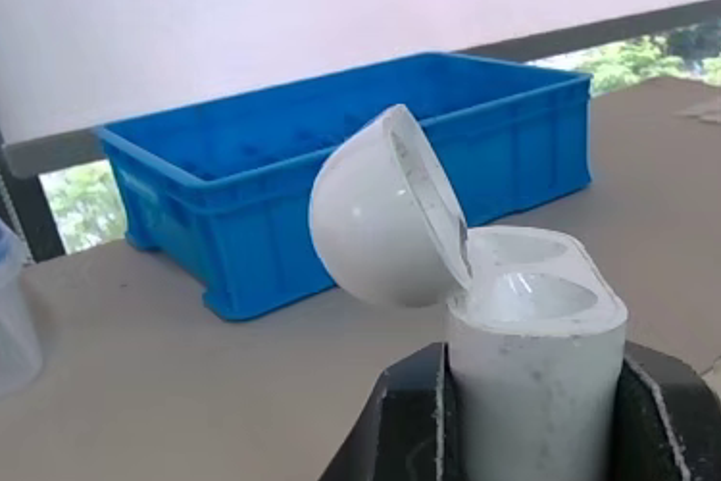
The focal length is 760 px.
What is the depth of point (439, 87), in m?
0.655
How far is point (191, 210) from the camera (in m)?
0.411
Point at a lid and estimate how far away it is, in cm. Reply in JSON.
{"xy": [387, 227], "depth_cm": 7.8}
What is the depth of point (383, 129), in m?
0.081
